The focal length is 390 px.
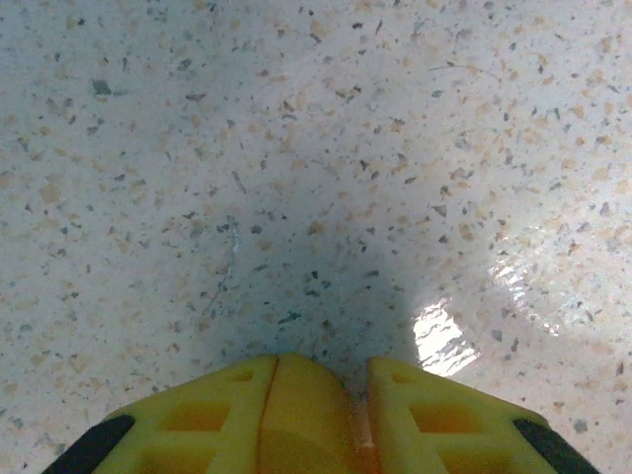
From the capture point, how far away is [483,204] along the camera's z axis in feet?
0.30

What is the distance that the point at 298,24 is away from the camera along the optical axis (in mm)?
87

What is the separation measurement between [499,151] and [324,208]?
0.04 metres

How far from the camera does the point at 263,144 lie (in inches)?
3.50

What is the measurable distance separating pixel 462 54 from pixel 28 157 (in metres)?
0.10

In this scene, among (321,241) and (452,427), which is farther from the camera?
(321,241)

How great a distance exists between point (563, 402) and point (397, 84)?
90mm

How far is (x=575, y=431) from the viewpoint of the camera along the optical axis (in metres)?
0.10

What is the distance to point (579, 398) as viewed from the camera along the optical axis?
9.8 centimetres

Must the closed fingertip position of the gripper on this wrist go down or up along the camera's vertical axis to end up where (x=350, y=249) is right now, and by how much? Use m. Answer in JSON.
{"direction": "up", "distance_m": 0.031}

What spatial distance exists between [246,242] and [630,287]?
0.316ft

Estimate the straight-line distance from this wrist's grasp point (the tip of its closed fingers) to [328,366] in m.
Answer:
0.003

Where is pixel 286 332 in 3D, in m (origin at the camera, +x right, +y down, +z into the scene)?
(-0.007, 0.023, 0.093)

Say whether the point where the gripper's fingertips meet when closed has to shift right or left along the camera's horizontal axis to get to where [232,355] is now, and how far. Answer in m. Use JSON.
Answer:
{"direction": "left", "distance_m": 0.022}

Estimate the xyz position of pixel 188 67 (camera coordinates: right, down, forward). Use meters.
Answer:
(-0.029, -0.038, 0.087)

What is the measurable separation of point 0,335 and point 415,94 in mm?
113

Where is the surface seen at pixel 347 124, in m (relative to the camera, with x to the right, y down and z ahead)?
(0.007, -0.026, 0.089)

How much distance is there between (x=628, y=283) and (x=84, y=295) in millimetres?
134

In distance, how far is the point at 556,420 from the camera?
0.10 metres

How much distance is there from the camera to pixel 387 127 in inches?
3.53

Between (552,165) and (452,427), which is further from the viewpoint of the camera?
(552,165)

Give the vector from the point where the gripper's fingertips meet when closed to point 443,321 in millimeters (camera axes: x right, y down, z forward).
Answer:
(30, -13, 2)

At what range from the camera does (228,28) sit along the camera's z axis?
0.09m

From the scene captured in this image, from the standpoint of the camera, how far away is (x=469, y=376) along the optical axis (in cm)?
9.6
